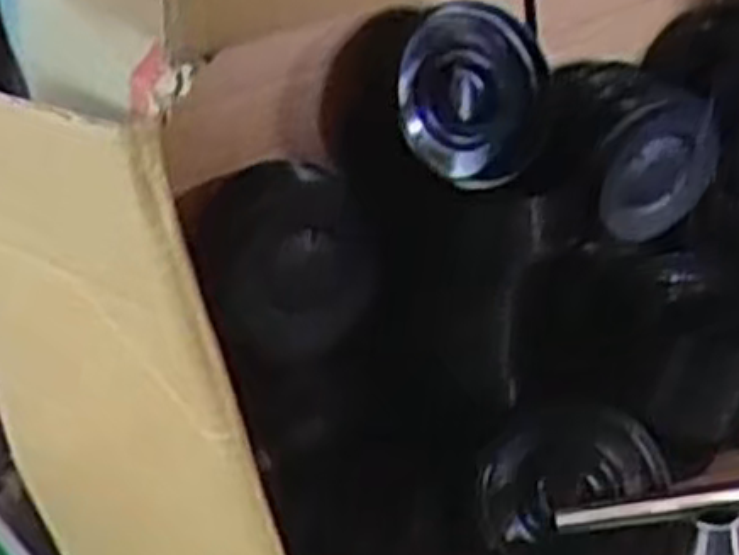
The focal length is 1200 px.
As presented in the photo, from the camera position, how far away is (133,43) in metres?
0.48

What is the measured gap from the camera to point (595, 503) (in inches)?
30.33

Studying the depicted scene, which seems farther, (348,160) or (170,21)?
(348,160)

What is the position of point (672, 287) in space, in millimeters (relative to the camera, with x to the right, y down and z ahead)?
(231, 8, 908)

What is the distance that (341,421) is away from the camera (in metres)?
0.85

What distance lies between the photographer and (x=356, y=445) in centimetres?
84.9

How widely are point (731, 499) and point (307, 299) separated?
31.6cm

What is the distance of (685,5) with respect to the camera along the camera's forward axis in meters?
0.99

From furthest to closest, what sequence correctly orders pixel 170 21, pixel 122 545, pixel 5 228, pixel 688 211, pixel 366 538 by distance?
pixel 688 211
pixel 366 538
pixel 122 545
pixel 5 228
pixel 170 21

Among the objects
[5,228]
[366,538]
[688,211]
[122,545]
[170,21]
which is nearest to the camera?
[170,21]

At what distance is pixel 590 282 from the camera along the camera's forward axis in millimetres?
898

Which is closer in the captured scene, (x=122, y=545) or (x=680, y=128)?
(x=122, y=545)

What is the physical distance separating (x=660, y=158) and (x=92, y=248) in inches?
20.84

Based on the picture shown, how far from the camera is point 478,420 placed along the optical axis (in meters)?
0.86

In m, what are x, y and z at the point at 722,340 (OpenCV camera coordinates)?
(0.242, 0.043, 0.813)

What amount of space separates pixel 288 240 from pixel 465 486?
213 millimetres

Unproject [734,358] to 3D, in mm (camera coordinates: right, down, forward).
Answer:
(252, 56, 817)

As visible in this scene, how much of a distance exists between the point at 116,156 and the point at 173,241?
0.04 m

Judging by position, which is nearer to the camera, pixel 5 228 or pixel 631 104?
pixel 5 228

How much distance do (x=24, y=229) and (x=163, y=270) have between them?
0.355 ft

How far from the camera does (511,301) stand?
86.5cm

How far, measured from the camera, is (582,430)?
821 mm

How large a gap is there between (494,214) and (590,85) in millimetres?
143
